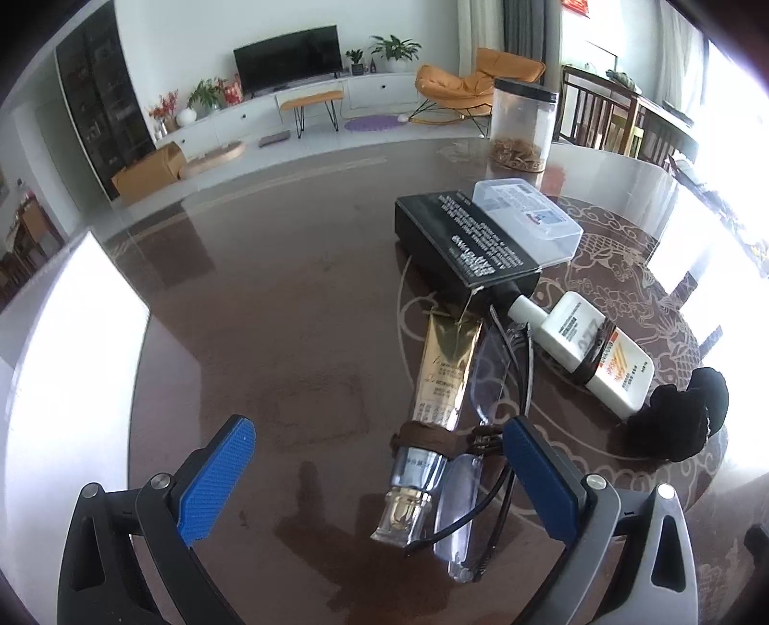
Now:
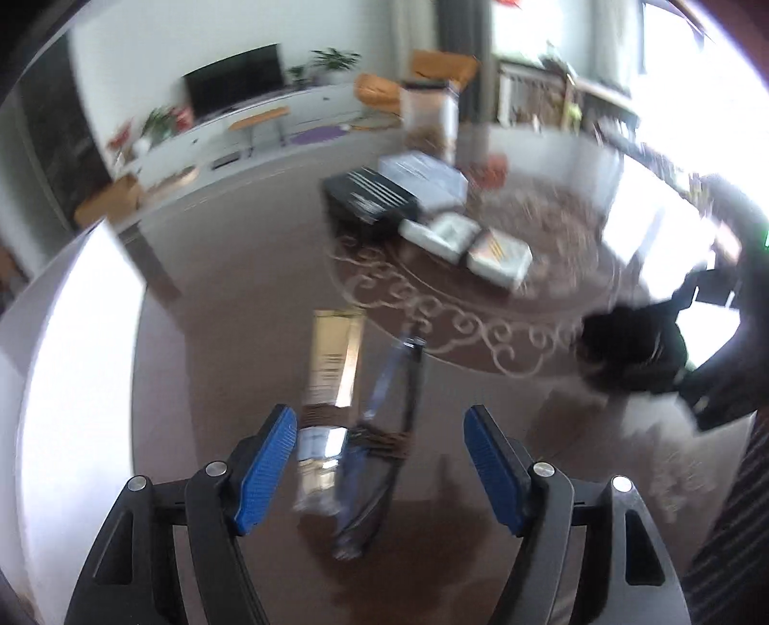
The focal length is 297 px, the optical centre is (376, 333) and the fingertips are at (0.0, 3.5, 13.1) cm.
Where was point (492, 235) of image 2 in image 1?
[617, 336]
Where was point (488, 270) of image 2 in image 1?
[611, 396]
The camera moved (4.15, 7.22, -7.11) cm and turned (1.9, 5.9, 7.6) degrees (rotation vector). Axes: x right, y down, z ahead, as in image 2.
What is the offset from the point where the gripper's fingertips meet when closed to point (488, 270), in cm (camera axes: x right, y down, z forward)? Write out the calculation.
In image 1: (611, 396)
Lens distortion: too large to triangulate
Depth ≈ 22.1 cm
Right of the camera ≈ 8.9 cm
Down from the camera ≈ -5.0 cm
From the fingertips = (right, down, depth) − fingertips = (8.9, -5.0, 22.1) − (0.0, 3.5, 13.1) = (8.9, -8.5, 9.0) cm
Between the fingers? no
